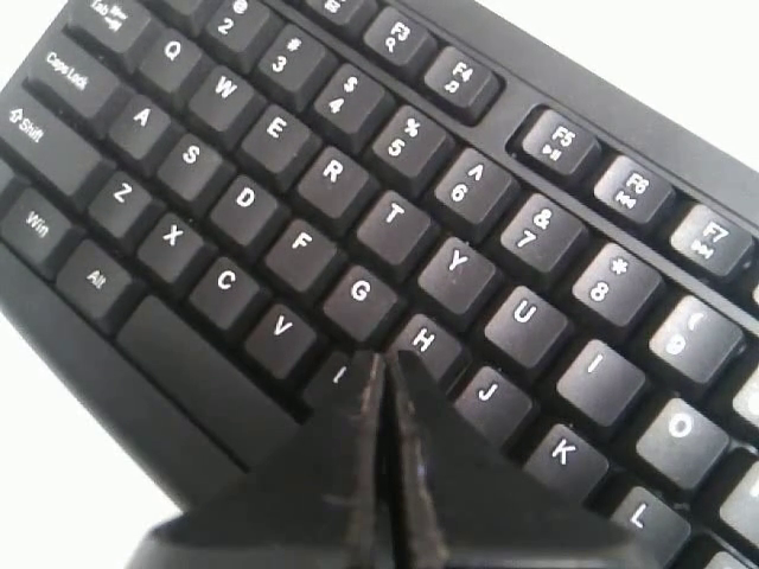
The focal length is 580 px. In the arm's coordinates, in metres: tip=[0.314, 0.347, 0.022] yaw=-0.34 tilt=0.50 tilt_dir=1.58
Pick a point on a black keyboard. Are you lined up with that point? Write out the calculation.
Black keyboard: at (254, 190)
Going straight down, the gripper lands at: (395, 414)
Error right in the image ≈ -0.037 m
Error up in the image ≈ 0.054 m
Image right, in the arm's axes = (cos(yaw), sin(yaw)) = (cos(-0.34), sin(-0.34)) = (0.943, -0.333)
Image up, in the arm's axes = (-sin(yaw), cos(yaw)) = (0.333, 0.943)
Move = error right · image right + error up · image up = -0.037 · (0.943, -0.333) + 0.054 · (0.333, 0.943) = (-0.017, 0.063) m
Target = tip + move = (0.314, 0.347) + (-0.017, 0.063) = (0.297, 0.410) m
Distance to move = √((-0.017)² + 0.063²) = 0.065 m
Lined up (within 0.02 m)? 0.065 ≥ 0.02, so no
